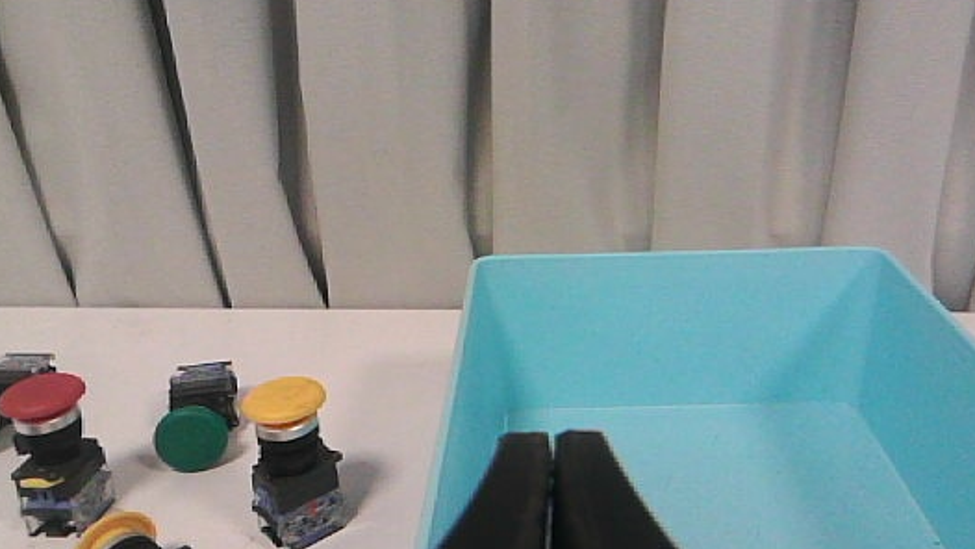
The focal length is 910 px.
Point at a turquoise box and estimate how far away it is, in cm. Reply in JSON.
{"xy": [864, 485], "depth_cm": 49.4}
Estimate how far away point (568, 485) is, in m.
0.10
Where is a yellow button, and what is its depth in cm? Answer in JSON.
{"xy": [280, 401], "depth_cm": 43.1}
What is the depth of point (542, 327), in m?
0.54
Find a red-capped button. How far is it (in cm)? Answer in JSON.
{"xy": [37, 399], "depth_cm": 44.6}
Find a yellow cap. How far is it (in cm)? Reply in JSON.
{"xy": [119, 525], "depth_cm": 42.0}
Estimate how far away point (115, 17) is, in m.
0.60
